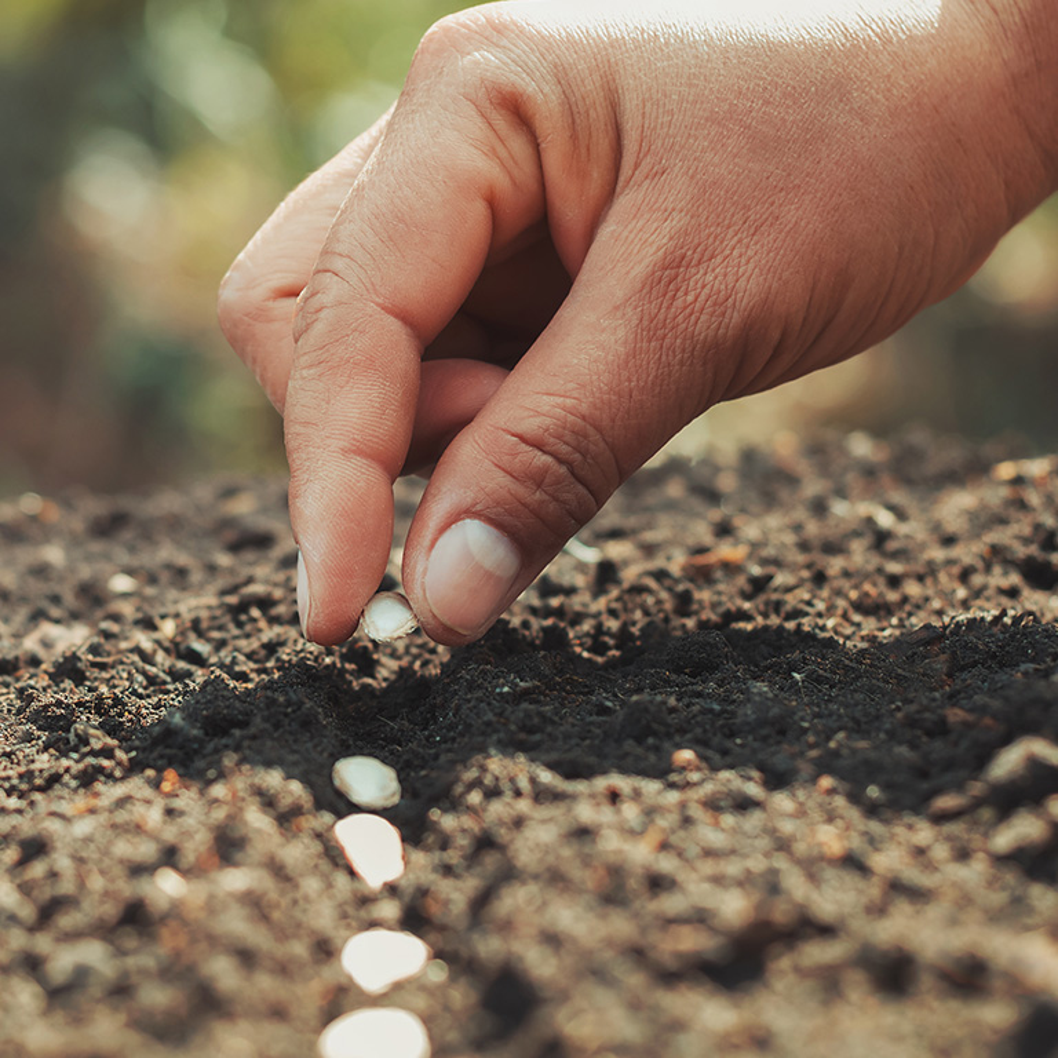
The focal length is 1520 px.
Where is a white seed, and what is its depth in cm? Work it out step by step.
Pixel: (383, 958)
Edges: (342, 965), (431, 952)
Size in pixels = √((431 - 342)² + (965 - 952)²) = 90 px
Real size ≈ 1.2 cm
Distance = focal length · real size / size in pixels = 1520 · 1.2 / 90 = 20.3 cm
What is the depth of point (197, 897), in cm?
20.3
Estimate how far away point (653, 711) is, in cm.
23.8
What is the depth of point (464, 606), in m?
0.257
